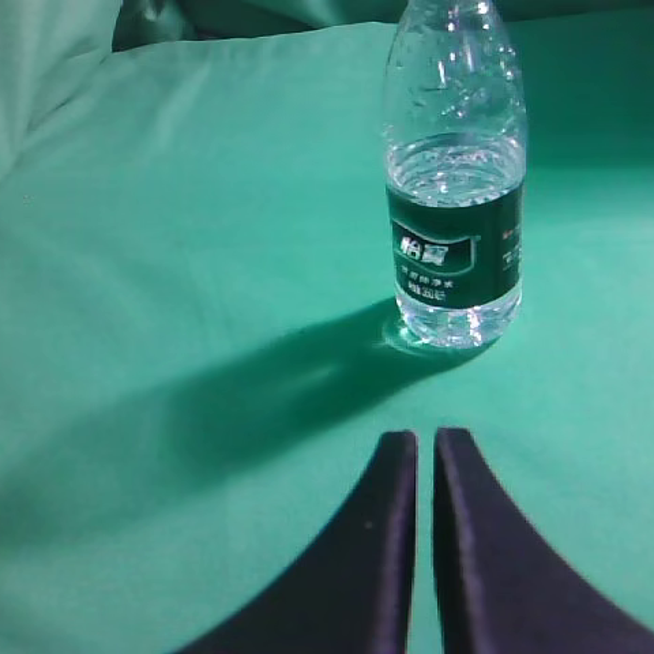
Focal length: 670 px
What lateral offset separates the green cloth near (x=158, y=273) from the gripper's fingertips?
Left: 15.3 centimeters.
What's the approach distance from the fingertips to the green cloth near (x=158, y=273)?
26.9 centimeters.
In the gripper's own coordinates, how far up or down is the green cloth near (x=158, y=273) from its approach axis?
Down: 5.0 centimeters.
